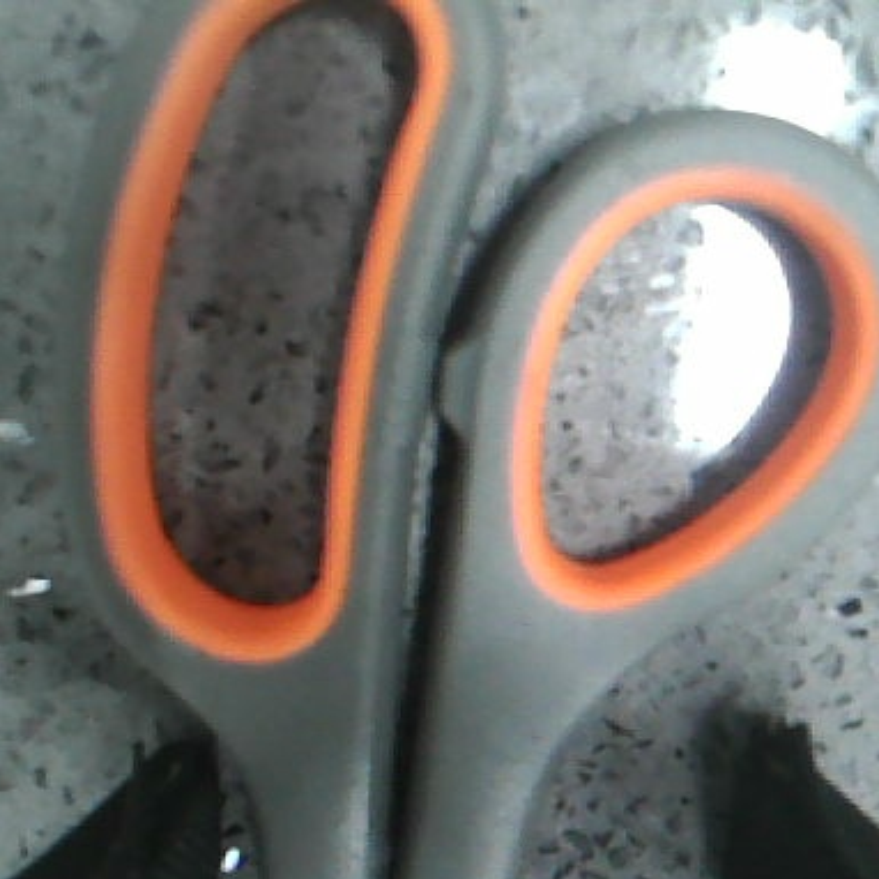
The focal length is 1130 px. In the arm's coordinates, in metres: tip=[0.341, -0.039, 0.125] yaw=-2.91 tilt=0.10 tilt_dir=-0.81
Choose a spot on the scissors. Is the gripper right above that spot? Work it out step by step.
Scissors: at (392, 861)
Going straight down, the gripper lands at: (474, 829)
Gap right in the image ≈ -0.008 m
Gap up in the image ≈ -0.005 m
Image right, in the arm's axes = (cos(yaw), sin(yaw)) = (cos(-2.91), sin(-2.91)) = (-0.973, -0.230)
Image up, in the arm's axes = (-sin(yaw), cos(yaw)) = (0.230, -0.973)
Move = gap right × image right + gap up × image up = -0.008 × (-0.973, -0.230) + (-0.005) × (0.230, -0.973) = (0.007, 0.007) m
Goal = tip + move = (0.341, -0.039) + (0.007, 0.007) = (0.348, -0.032) m
Distance to move = √(0.007² + 0.007²) = 0.010 m
Lined up (within 0.02 m)? 0.010 < 0.02, so yes
